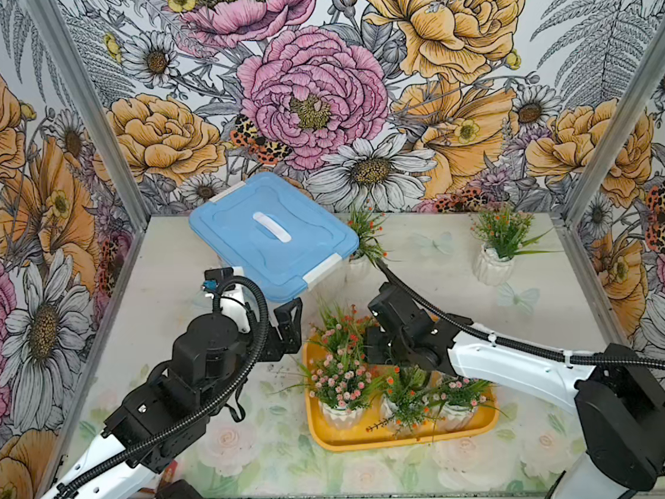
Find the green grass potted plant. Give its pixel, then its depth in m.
(502, 229), 1.048 m
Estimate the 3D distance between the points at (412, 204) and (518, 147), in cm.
30.7
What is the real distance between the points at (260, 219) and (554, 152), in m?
0.749
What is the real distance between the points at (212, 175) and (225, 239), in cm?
32.0
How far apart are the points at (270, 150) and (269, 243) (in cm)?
30.2
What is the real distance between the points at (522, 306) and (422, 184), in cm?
40.3
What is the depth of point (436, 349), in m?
0.625
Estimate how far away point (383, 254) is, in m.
0.984
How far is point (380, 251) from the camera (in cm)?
100.4
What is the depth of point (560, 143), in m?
1.110
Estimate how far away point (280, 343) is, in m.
0.625
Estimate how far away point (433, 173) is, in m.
1.186
